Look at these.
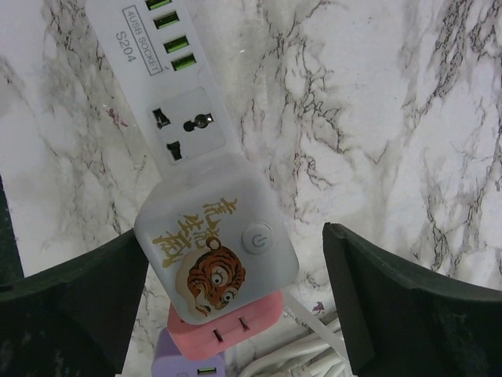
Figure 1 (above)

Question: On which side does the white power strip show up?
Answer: left

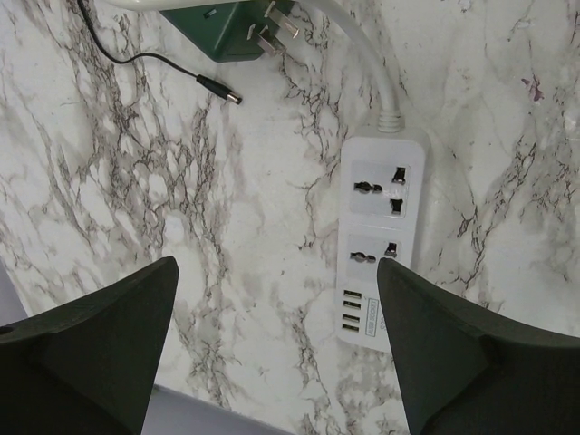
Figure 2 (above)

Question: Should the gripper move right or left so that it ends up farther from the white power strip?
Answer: left

